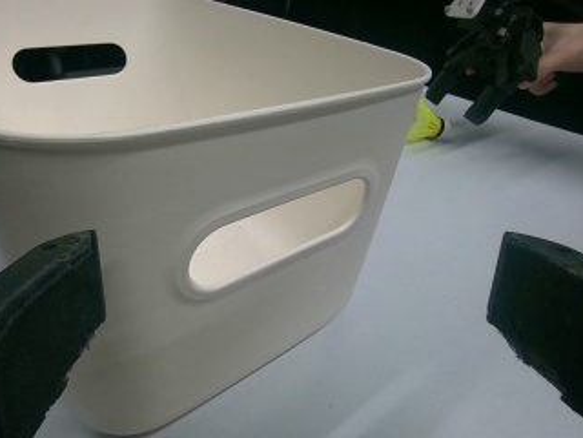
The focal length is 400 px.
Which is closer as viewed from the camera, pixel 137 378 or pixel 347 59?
pixel 137 378

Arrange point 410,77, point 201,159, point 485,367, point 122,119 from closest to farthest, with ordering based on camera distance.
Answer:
1. point 201,159
2. point 410,77
3. point 485,367
4. point 122,119

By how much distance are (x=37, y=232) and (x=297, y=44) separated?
19.3 centimetres

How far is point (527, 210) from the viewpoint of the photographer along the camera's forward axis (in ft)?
1.291

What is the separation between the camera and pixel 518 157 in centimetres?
49.3

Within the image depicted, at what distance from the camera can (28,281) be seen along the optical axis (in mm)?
60

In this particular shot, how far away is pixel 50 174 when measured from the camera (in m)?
0.091

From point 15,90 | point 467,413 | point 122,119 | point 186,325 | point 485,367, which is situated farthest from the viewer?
point 122,119

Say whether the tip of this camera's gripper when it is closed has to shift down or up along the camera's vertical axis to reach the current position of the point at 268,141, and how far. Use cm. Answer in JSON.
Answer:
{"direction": "up", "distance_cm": 3.2}

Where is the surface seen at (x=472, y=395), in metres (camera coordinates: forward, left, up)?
(0.219, -0.097, -0.094)

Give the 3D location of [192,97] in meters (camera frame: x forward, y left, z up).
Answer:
(0.329, 0.084, 0.102)

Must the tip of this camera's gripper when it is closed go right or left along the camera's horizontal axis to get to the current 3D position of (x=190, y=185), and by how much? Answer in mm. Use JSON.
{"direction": "left", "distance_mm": 30}

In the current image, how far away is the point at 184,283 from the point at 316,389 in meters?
0.112

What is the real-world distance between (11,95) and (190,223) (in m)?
0.250

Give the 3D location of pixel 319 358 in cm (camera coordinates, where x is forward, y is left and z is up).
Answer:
(22.5, -1.5, -7.9)

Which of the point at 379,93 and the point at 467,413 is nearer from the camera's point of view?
the point at 379,93

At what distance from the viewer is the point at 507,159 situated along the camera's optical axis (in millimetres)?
486

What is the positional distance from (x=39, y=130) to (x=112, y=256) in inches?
9.72

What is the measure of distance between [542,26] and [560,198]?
7.12 inches

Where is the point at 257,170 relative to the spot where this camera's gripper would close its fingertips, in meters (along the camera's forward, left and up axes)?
(0.014, 0.012, 0.023)

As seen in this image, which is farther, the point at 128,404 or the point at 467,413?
the point at 467,413

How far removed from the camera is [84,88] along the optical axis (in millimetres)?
305

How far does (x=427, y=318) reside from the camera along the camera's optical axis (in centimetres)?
26.1

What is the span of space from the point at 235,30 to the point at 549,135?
48.6 centimetres

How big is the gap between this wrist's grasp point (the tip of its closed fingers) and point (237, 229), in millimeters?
200

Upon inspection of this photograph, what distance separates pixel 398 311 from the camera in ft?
0.861

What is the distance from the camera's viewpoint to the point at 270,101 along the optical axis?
0.269 m
